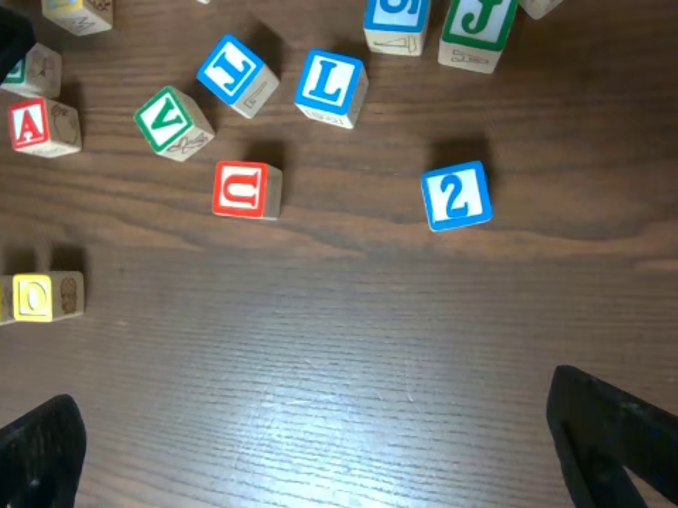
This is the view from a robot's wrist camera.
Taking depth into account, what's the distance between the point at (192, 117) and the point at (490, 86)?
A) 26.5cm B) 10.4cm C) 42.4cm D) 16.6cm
D)
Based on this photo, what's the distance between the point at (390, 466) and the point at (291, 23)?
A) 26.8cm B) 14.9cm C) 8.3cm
A)
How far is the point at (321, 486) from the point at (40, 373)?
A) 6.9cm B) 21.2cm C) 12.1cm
B)
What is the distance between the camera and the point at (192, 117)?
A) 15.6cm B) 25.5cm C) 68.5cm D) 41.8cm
B)
